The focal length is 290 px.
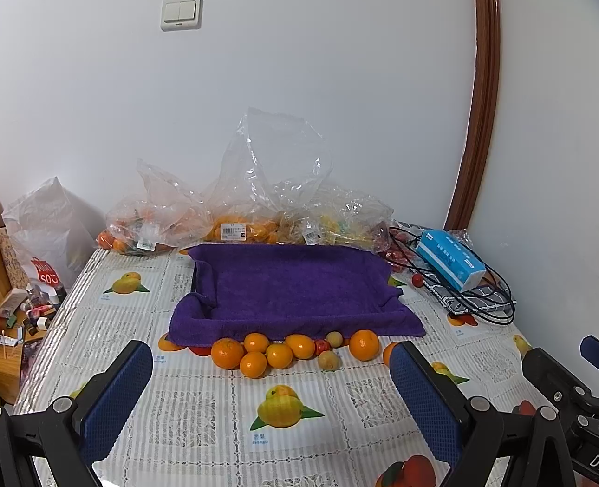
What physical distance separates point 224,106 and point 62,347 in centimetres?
56.6

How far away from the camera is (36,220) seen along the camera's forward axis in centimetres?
42.3

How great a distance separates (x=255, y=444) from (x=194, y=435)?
0.067m

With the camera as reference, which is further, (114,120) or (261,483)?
(114,120)

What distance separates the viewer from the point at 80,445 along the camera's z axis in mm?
44

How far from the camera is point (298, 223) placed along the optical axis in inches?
22.83

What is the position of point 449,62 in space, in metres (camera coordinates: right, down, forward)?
(0.421, -0.499, 0.588)

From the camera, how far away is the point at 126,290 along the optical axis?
422 millimetres

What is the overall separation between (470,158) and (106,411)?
0.901 m

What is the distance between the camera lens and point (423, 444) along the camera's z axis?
25.9 centimetres

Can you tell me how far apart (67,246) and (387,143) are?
82.0 cm

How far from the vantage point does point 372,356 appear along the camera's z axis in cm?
36.7

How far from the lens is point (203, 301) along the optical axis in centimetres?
40.3

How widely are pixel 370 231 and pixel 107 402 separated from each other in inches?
21.45

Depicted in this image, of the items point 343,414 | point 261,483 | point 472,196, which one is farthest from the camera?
point 472,196

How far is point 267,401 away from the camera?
0.301 m

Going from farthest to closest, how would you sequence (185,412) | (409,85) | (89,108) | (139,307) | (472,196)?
(472,196)
(409,85)
(89,108)
(139,307)
(185,412)

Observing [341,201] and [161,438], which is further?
[341,201]

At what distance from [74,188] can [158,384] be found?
0.592m

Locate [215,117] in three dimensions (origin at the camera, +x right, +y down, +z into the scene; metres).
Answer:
(-0.182, -0.286, 0.580)

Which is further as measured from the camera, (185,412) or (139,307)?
(139,307)

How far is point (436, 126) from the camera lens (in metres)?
0.678

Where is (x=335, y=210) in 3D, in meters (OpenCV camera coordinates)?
(0.063, -0.057, 0.484)
